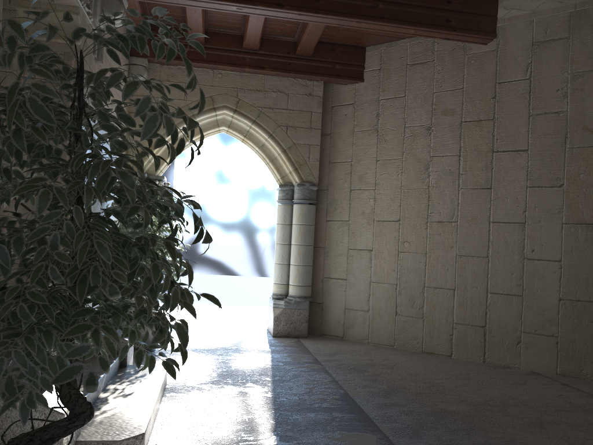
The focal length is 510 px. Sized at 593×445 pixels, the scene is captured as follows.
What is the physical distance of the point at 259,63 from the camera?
5631mm

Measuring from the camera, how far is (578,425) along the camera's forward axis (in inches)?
125

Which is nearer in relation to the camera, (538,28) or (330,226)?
(538,28)

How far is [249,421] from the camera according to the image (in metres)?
2.92

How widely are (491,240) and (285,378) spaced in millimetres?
2454

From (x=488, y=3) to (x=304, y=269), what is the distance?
10.4 ft

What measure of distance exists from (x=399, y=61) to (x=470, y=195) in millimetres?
1693

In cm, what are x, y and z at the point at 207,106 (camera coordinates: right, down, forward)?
(-99, -155, 567)

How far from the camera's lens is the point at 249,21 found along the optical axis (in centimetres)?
492

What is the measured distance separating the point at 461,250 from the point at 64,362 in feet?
14.7

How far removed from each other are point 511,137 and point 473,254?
3.85 feet

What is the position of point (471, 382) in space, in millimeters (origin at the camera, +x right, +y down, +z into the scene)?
(1413, 1098, 4151)

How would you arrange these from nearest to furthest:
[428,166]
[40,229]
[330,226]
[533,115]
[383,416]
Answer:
[40,229] → [383,416] → [533,115] → [428,166] → [330,226]

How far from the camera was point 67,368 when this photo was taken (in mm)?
1096

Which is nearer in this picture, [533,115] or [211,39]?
[533,115]

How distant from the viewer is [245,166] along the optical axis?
24.9ft

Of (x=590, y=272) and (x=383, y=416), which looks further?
(x=590, y=272)

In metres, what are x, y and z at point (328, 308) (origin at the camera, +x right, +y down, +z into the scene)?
(0.37, 0.72, 5.98)

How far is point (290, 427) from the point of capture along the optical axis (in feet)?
9.40

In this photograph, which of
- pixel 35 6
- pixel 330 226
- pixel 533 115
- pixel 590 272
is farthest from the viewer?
pixel 330 226

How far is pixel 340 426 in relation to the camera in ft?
9.58

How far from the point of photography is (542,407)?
3.54 meters

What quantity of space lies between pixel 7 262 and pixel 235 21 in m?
4.82
